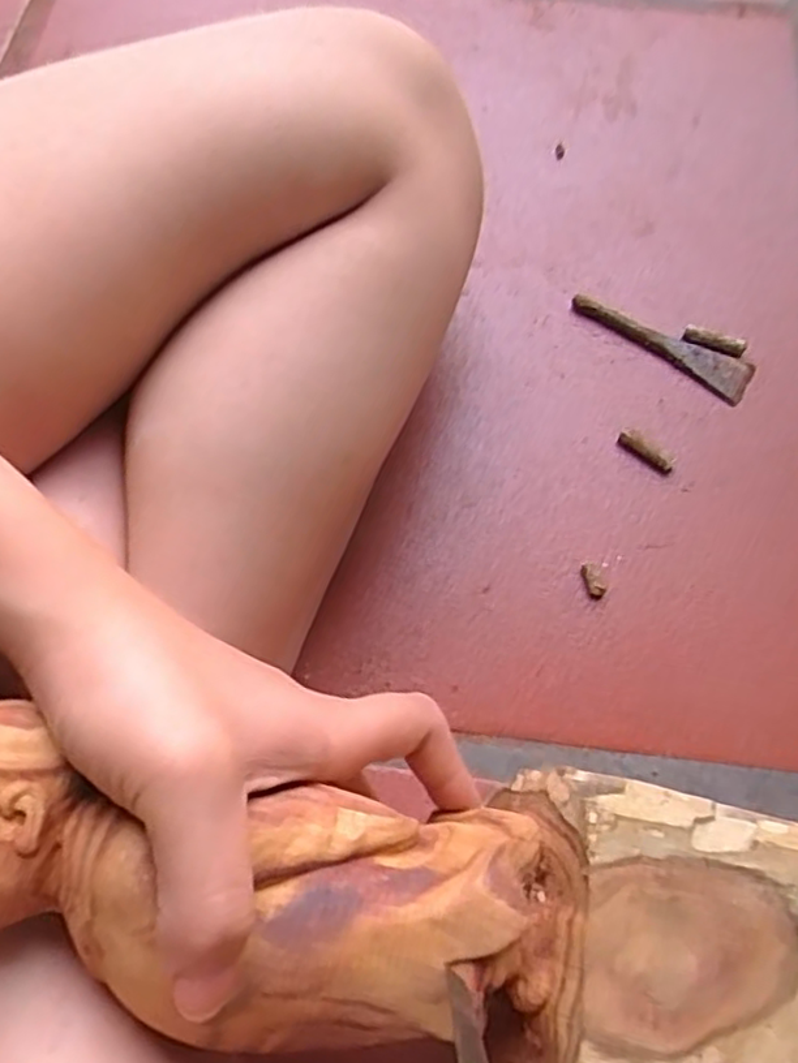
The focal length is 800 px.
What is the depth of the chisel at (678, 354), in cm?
42.3
